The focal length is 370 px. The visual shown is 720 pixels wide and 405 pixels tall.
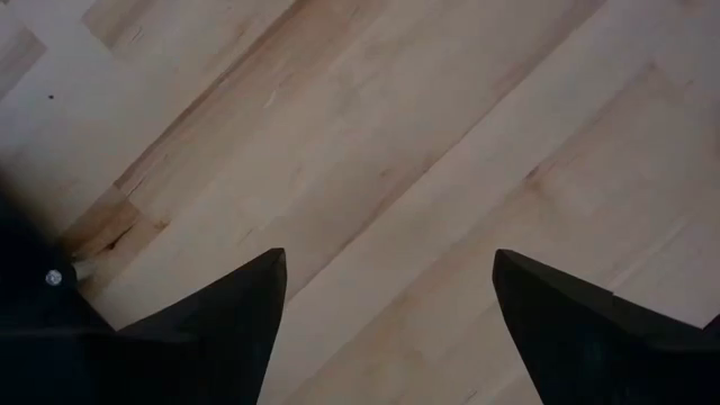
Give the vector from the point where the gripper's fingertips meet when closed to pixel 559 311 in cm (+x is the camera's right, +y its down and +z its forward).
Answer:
(3.2, 0.3, -3.2)

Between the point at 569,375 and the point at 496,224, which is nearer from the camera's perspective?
the point at 569,375

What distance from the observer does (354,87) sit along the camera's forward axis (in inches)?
9.12

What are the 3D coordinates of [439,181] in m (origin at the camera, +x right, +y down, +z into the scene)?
(0.049, -0.016, 0.233)

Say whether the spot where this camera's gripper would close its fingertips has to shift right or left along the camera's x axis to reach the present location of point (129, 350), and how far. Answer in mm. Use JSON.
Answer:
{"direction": "left", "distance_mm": 38}

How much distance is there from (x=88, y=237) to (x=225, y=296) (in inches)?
8.90

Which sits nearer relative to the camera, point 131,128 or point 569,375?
point 569,375

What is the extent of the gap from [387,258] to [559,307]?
0.161 m

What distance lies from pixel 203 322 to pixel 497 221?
0.207m

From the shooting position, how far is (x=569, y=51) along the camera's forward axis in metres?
0.229

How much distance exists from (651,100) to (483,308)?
0.560ft

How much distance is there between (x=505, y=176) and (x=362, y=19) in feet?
0.442

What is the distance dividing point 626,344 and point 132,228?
263mm

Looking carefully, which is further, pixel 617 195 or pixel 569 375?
pixel 617 195

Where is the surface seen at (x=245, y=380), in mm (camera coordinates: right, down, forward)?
(-25, 37, 78)

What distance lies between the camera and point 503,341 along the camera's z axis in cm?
23.7

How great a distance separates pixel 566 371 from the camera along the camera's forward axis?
2.99 inches

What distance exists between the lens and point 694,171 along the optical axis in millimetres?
230

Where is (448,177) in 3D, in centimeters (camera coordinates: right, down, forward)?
(5.5, -1.9, 23.3)

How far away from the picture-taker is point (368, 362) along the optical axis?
239mm

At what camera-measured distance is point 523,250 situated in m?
0.234

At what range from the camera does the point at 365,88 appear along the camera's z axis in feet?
0.760

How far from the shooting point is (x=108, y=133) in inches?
9.22

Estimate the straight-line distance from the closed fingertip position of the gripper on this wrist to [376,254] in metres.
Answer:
0.127

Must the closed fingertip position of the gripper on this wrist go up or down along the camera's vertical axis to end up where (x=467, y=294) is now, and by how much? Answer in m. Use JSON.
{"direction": "down", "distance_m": 0.038}
